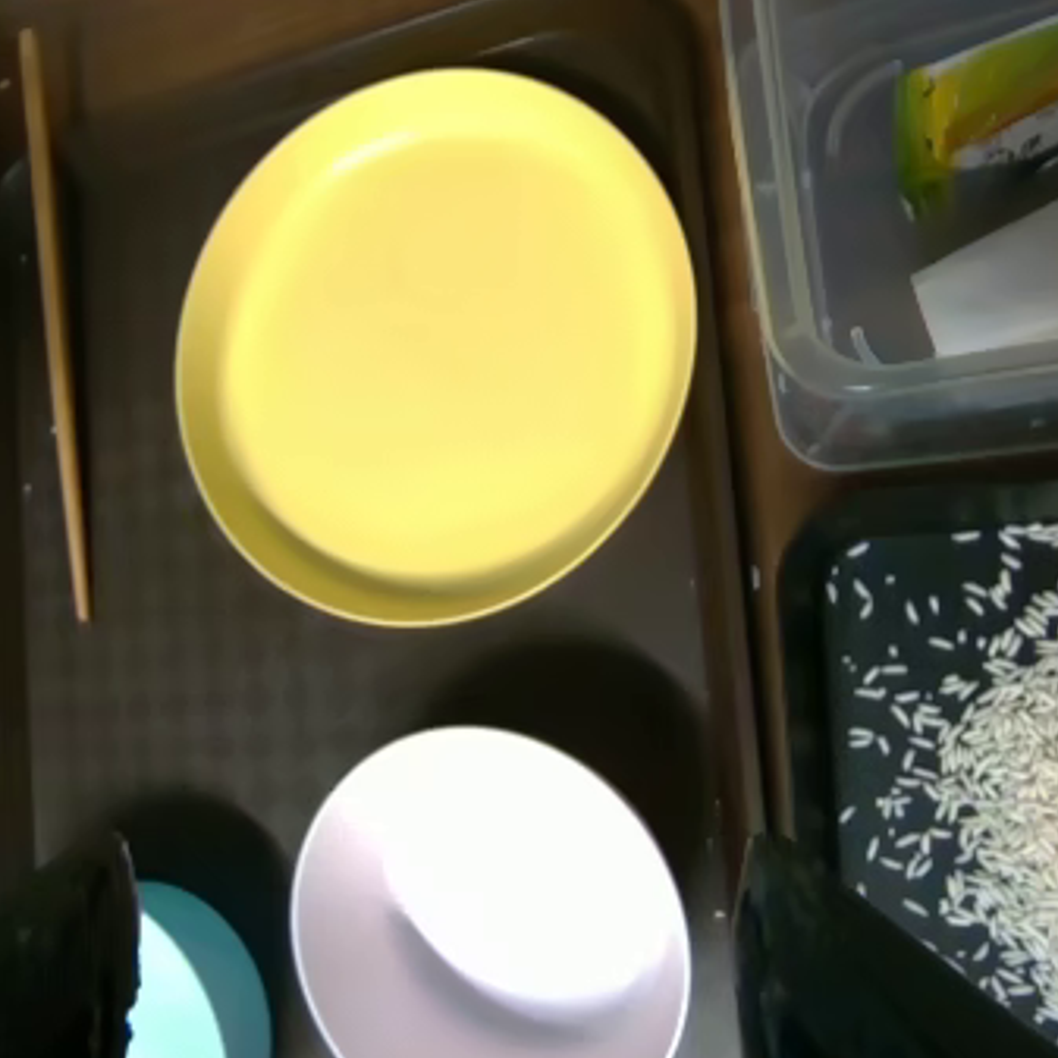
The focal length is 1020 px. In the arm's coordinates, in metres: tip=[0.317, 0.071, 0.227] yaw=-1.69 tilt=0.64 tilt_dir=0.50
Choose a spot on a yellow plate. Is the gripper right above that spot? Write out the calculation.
Yellow plate: pixel (437, 346)
Where the gripper would land: (732, 721)
Error right in the picture ≈ -0.095 m
Error up in the picture ≈ 0.124 m
Picture right, in the arm's axes = (cos(yaw), sin(yaw)) = (cos(-1.69), sin(-1.69)) = (-0.119, -0.993)
Picture up, in the arm's axes = (-sin(yaw), cos(yaw)) = (0.993, -0.119)
Move = error right * picture right + error up * picture up = -0.095 * (-0.119, -0.993) + 0.124 * (0.993, -0.119) = (0.134, 0.080) m
New position = tip + move = (0.317, 0.071) + (0.134, 0.080) = (0.451, 0.151) m
Distance to move = sqrt(0.134^2 + 0.080^2) = 0.156 m
Lined up (within 0.02 m)? 0.156 >= 0.02, so no
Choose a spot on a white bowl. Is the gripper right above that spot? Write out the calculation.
White bowl: pixel (491, 946)
Where the gripper would land: (732, 721)
Error right in the picture ≈ -0.076 m
Error up in the picture ≈ -0.076 m
Picture right, in the arm's axes = (cos(yaw), sin(yaw)) = (cos(-1.69), sin(-1.69)) = (-0.119, -0.993)
Picture up, in the arm's axes = (-sin(yaw), cos(yaw)) = (0.993, -0.119)
Move = error right * picture right + error up * picture up = -0.076 * (-0.119, -0.993) + (-0.076) * (0.993, -0.119) = (-0.066, 0.085) m
New position = tip + move = (0.317, 0.071) + (-0.066, 0.085) = (0.251, 0.156) m
Distance to move = sqrt((-0.066)^2 + 0.085^2) = 0.108 m
Lined up (within 0.02 m)? 0.108 >= 0.02, so no
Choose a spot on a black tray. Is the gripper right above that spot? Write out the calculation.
Black tray: pixel (186, 714)
Where the gripper would land: (732, 721)
Error right in the picture ≈ -0.200 m
Error up in the picture ≈ -0.007 m
Picture right, in the arm's axes = (cos(yaw), sin(yaw)) = (cos(-1.69), sin(-1.69)) = (-0.119, -0.993)
Picture up, in the arm's axes = (-sin(yaw), cos(yaw)) = (0.993, -0.119)
Move = error right * picture right + error up * picture up = -0.200 * (-0.119, -0.993) + (-0.007) * (0.993, -0.119) = (0.017, 0.199) m
New position = tip + move = (0.317, 0.071) + (0.017, 0.199) = (0.334, 0.270) m
Distance to move = sqrt(0.017^2 + 0.199^2) = 0.200 m
Lined up (within 0.02 m)? 0.200 >= 0.02, so no
